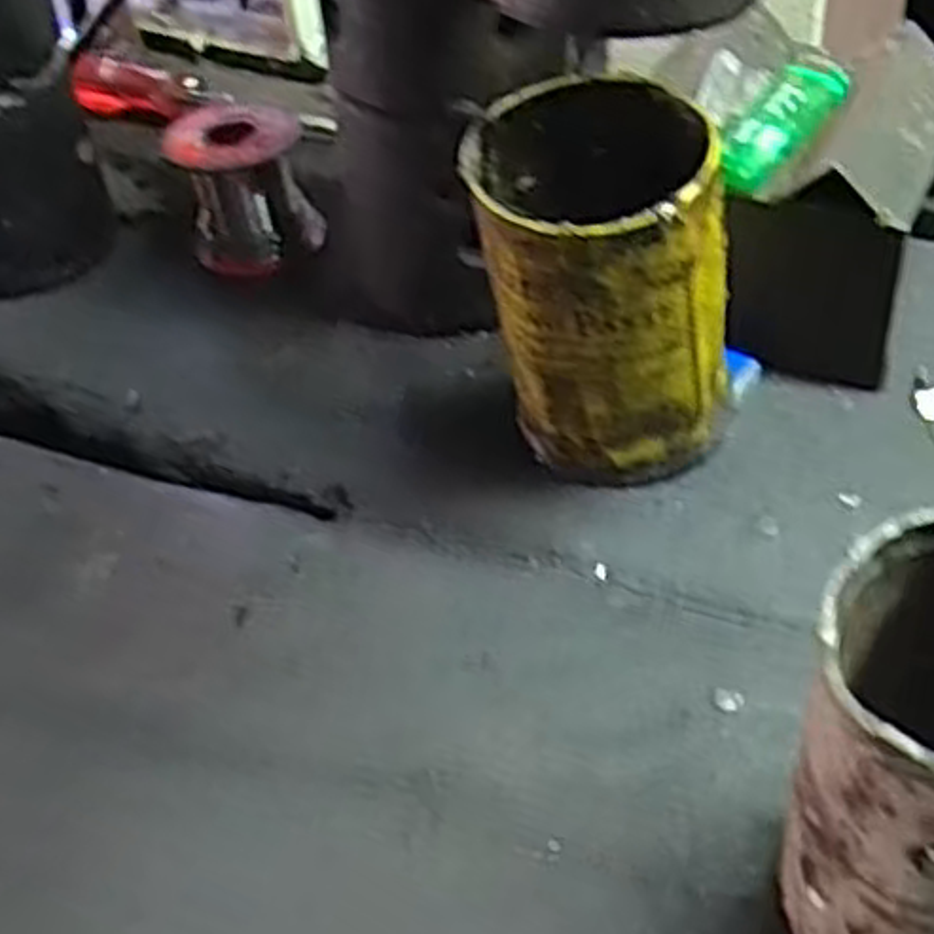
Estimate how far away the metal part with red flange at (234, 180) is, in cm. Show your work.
Edges: (230, 104), (230, 278)
Physical size ≈ 7.2 cm
Size in the image = 278 - 104 = 174 px
Focal length ≈ 1260 px
Depth = focal length * physical size / size in the image = 1260 * 7.2 / 174 = 52.1 cm
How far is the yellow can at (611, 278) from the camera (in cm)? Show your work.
Edges: (569, 74), (665, 480)
Physical size ≈ 13.3 cm
Size in the image = sqrt((665 - 569)^2 + (480 - 74)^2) = 417 px
Depth = focal length * physical size / size in the image = 1260 * 13.3 / 417 = 40.2 cm
